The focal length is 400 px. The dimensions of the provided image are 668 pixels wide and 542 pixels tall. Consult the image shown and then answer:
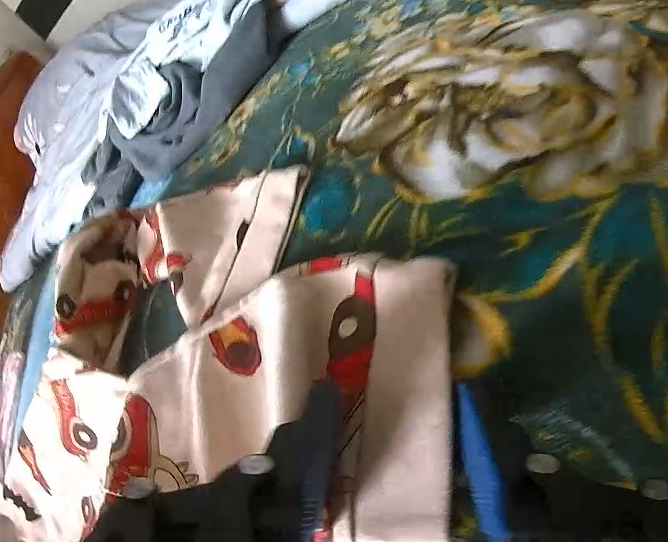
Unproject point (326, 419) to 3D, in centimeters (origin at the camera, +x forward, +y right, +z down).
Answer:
(9.9, -0.3, 3.9)

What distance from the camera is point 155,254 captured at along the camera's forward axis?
0.937 feet

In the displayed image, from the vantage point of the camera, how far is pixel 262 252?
209mm

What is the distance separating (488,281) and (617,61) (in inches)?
5.49

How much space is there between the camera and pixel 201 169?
34.8cm

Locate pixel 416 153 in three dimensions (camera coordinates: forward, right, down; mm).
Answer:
(182, 39, -57)

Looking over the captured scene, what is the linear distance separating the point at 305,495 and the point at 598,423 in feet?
0.263

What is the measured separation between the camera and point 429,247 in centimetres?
15.2

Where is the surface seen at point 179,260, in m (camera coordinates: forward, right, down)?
(0.236, -0.098, -0.007)

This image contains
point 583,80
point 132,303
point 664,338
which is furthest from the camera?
point 132,303

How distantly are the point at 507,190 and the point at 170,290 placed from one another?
9.14 inches

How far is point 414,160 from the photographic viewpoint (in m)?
0.181

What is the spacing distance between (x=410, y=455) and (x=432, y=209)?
98mm

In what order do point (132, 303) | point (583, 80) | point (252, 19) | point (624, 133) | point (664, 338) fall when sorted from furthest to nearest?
point (252, 19) > point (132, 303) > point (583, 80) > point (624, 133) > point (664, 338)

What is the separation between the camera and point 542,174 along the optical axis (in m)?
0.136

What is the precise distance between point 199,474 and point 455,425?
0.108 metres

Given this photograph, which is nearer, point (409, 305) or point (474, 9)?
point (409, 305)

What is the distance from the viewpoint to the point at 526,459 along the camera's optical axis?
0.071 metres

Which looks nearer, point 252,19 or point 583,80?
point 583,80

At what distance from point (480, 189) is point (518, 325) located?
62mm

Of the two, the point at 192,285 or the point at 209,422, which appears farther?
the point at 192,285

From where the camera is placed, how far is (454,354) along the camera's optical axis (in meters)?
0.124

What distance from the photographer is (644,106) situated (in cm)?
12.0
